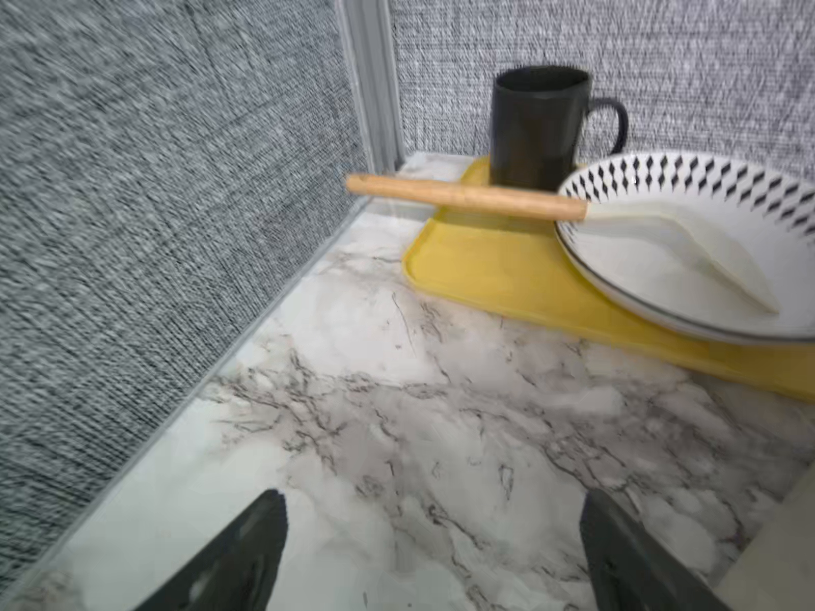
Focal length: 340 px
the yellow tray located at column 497, row 265 left/right of gripper	right
the black mug located at column 536, row 126 left/right of gripper	right
the patterned white plate located at column 805, row 267 left/right of gripper	right
the wooden-handled spatula located at column 466, row 193 left/right of gripper	right
Image vertical correction to aim the gripper at the patterned white plate located at column 805, row 267	up
end effector advance needed to reach the patterned white plate located at column 805, row 267	15 cm
